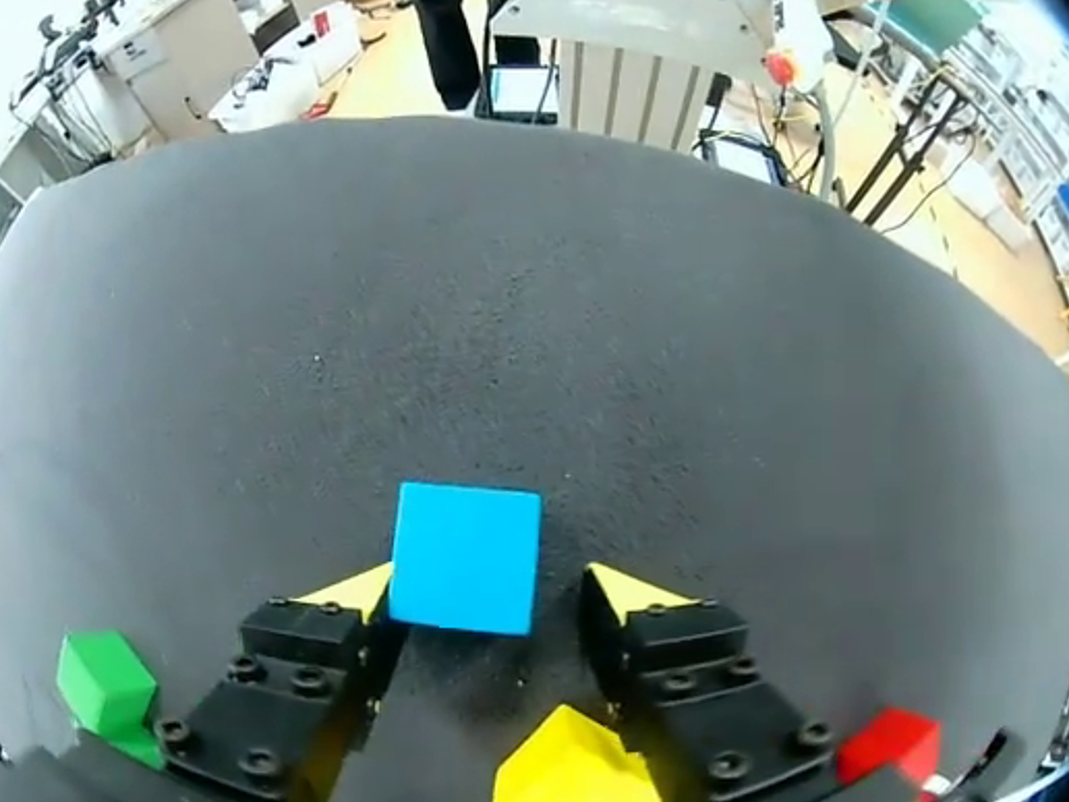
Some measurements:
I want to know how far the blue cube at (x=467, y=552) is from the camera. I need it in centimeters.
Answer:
8.8 cm.
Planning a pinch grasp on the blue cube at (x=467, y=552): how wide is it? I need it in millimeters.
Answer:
32 mm.
